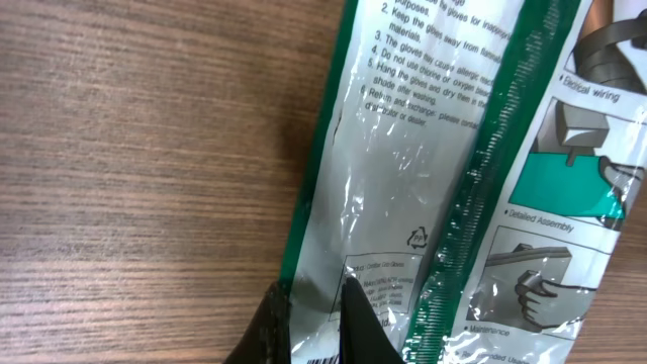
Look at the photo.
**Question:** To grab the package at (547, 190), do I steer left or right?
**Answer:** right

**Question:** Relative to the claw's center line in the wrist camera, how far up or down is the package at (547, 190)? Say it as you would aloud.
**Answer:** two centimetres up

**Question:** Looking at this photo, what's the depth of the package at (547, 190)? Say it as you would aloud.
**Answer:** eleven centimetres

